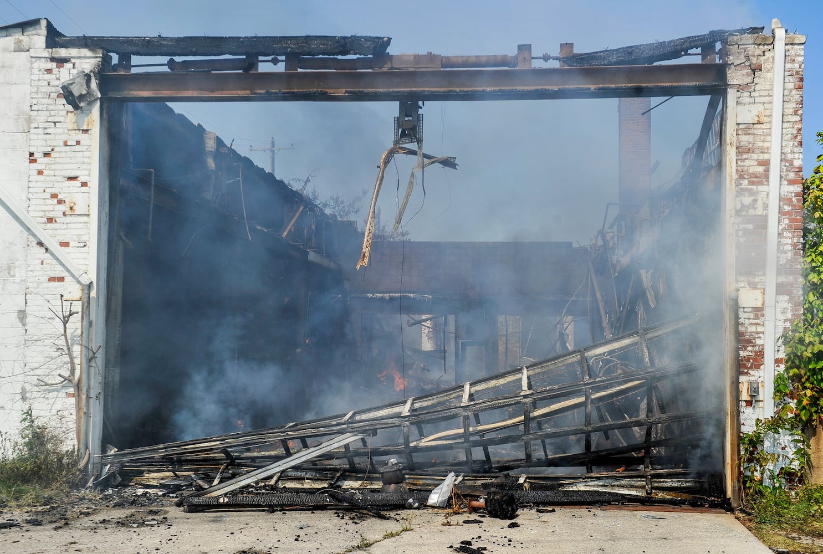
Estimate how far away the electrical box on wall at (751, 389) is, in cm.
577.0
